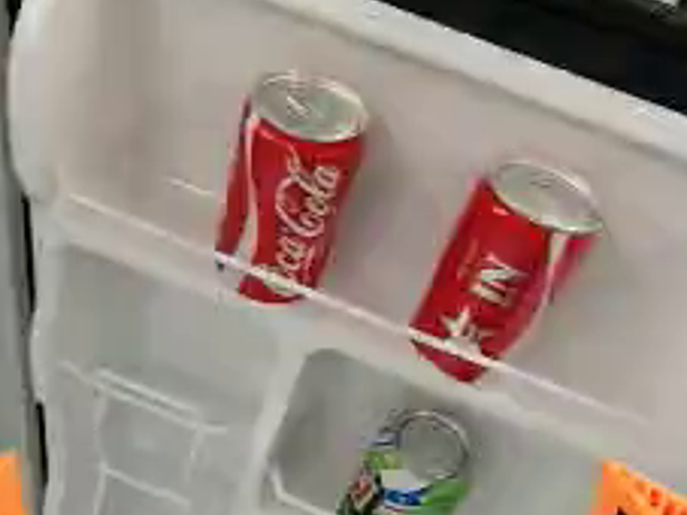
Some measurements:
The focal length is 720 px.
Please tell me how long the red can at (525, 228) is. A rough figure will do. Looks like 9 cm.
